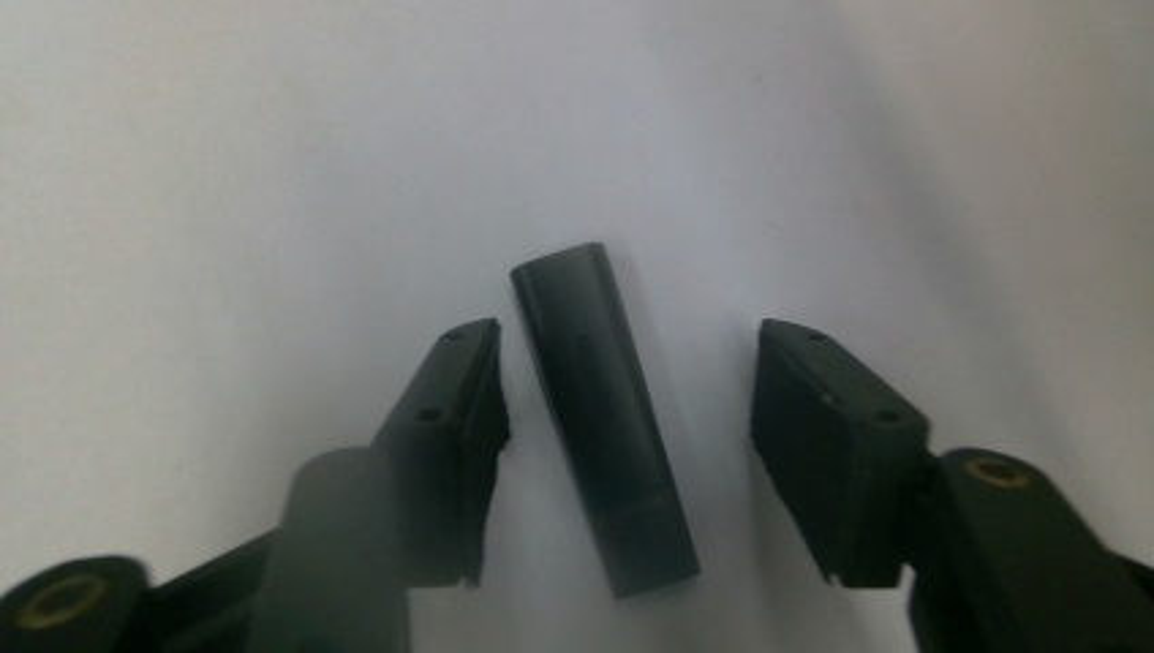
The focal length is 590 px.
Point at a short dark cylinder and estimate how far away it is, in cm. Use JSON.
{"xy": [600, 409], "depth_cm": 10.4}
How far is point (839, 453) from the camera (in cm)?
6.9
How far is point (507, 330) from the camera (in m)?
0.116
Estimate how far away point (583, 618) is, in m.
0.108
